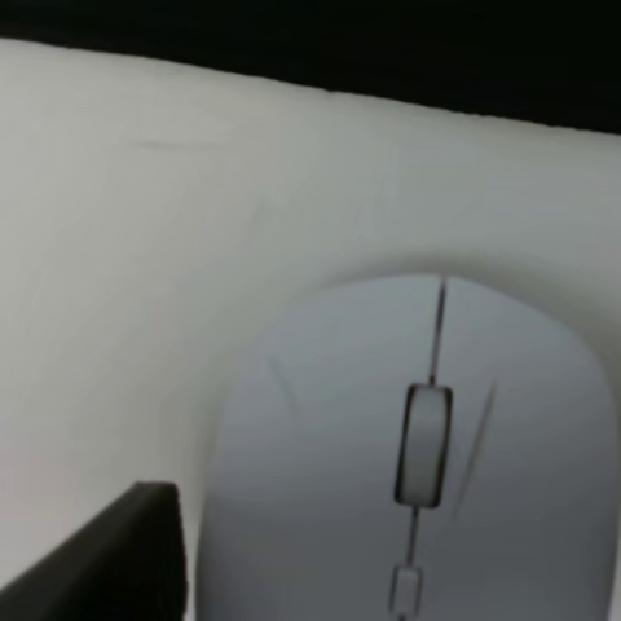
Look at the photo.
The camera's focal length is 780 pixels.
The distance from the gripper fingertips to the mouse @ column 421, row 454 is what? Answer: 0.013 metres
